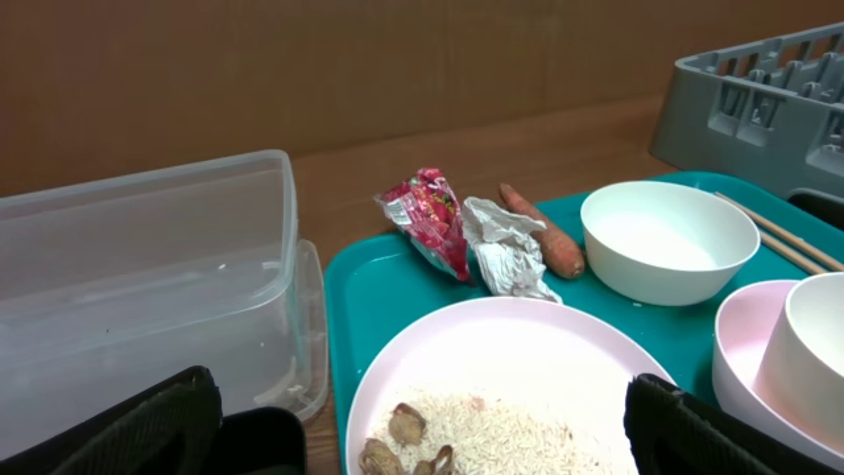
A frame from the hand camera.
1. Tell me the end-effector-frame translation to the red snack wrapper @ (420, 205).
0.1 inches left, 2.8 inches down, 11.5 inches forward
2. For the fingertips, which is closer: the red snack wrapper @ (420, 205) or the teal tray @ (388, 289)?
teal tray
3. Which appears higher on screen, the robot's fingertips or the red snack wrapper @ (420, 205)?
the red snack wrapper @ (420, 205)
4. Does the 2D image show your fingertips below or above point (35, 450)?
above
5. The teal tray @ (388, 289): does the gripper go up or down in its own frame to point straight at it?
down
